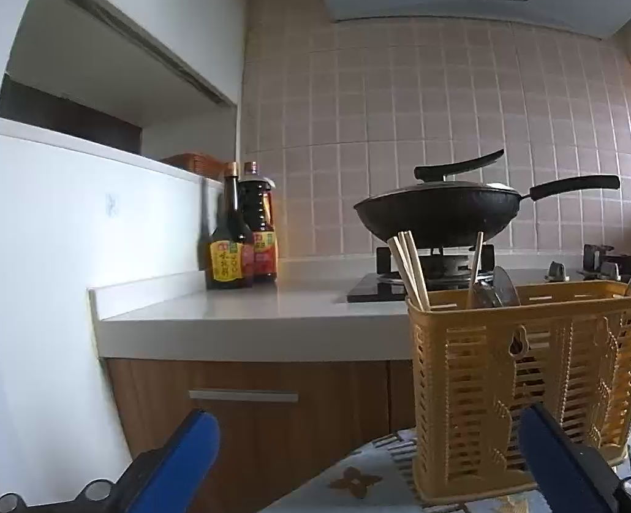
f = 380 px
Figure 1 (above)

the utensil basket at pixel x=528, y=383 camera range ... 20.6 cm.
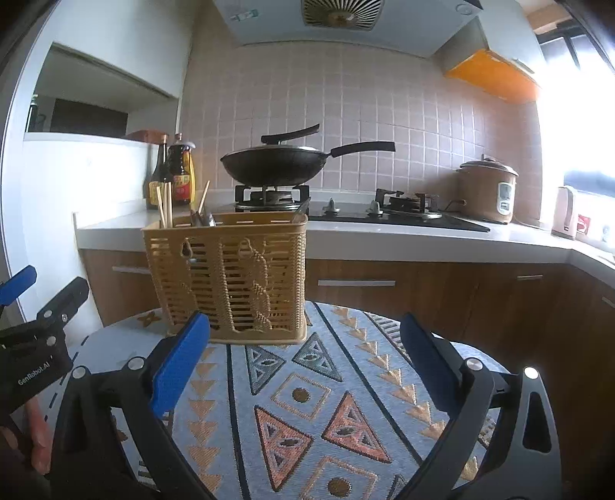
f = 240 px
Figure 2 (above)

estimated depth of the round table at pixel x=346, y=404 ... 18.6 cm.
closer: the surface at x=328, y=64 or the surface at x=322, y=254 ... The surface at x=322, y=254.
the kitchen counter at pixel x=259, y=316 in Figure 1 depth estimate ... 42.2 cm.
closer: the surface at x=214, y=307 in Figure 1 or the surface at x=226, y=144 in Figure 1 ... The surface at x=214, y=307 in Figure 1.
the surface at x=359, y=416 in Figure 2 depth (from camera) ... 17.0 cm.
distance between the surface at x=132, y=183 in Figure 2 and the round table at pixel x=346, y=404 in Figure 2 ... 87.6 cm.
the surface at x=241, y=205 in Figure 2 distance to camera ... 63.6 cm.
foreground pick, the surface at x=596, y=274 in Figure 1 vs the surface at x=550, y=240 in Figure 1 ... The surface at x=596, y=274 in Figure 1.
